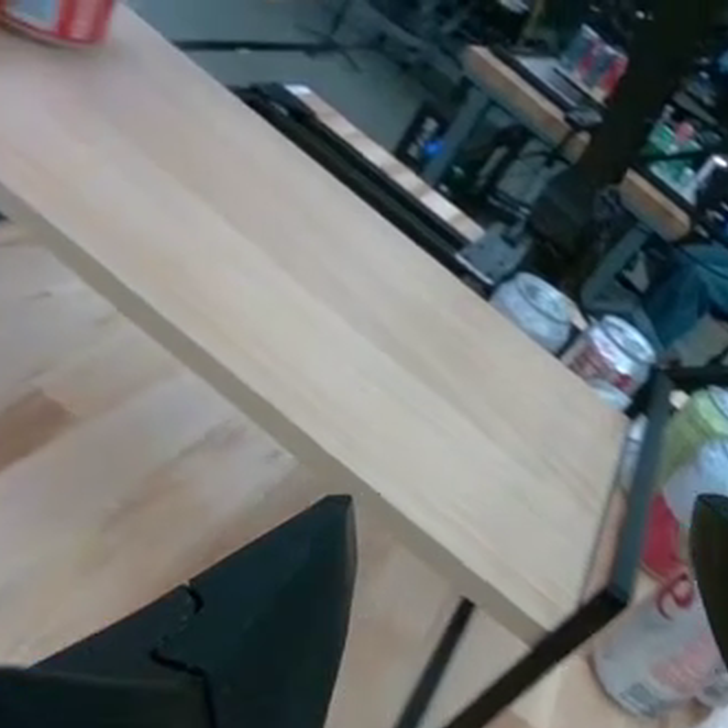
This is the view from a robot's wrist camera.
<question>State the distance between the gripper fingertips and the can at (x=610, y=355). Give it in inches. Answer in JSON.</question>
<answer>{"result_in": 16.8}</answer>
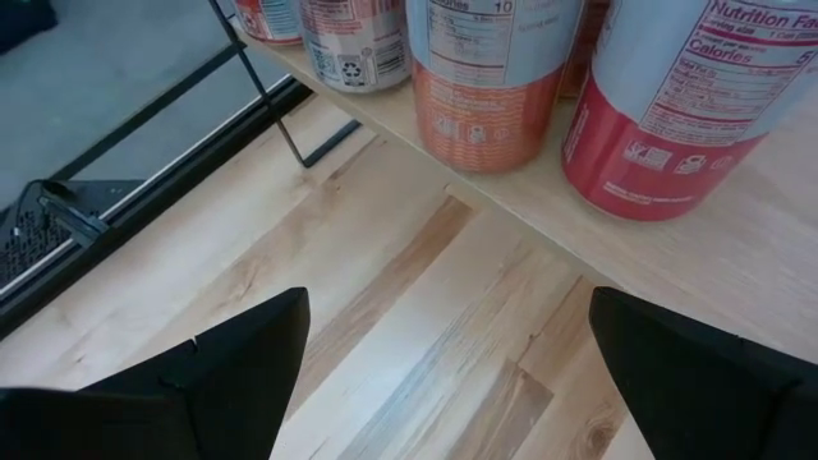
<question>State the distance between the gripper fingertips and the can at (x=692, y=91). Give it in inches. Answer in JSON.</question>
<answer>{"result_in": 3.4}</answer>
